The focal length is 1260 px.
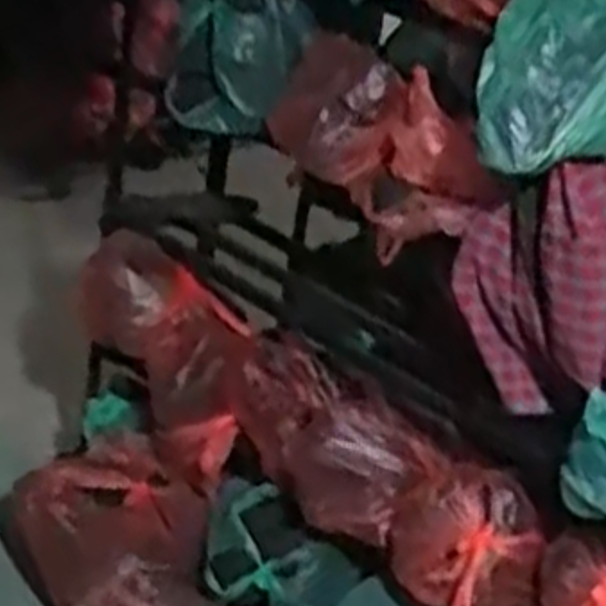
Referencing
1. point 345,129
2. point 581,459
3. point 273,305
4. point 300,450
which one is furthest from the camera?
point 273,305

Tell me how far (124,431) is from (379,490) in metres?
0.55

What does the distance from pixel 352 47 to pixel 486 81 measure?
1.158 ft

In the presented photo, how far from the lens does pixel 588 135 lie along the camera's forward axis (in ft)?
4.14

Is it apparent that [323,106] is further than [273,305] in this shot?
No

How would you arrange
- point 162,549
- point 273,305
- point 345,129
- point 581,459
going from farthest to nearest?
point 273,305 → point 162,549 → point 345,129 → point 581,459

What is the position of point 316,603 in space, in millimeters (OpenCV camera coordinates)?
(19, 409, 1695)

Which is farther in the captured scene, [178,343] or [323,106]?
[178,343]

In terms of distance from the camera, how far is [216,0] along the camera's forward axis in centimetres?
166.3

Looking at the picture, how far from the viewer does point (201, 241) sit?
2153 mm

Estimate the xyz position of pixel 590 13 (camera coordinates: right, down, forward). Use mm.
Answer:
(272, -274, 1248)

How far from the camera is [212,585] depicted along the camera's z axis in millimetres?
1770

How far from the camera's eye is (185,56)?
5.510 feet

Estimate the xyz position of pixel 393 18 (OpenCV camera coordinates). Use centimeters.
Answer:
(10.5, -33.3, 152.4)

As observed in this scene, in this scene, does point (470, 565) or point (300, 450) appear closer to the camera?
point (470, 565)

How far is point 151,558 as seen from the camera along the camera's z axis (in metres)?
1.91

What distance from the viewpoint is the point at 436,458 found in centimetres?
167.2

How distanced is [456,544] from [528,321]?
0.28 meters

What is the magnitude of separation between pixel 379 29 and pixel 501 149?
340mm

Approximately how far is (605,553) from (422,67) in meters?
0.61

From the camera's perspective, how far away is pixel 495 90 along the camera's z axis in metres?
1.26

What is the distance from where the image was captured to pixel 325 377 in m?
1.74

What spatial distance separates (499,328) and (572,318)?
122 millimetres
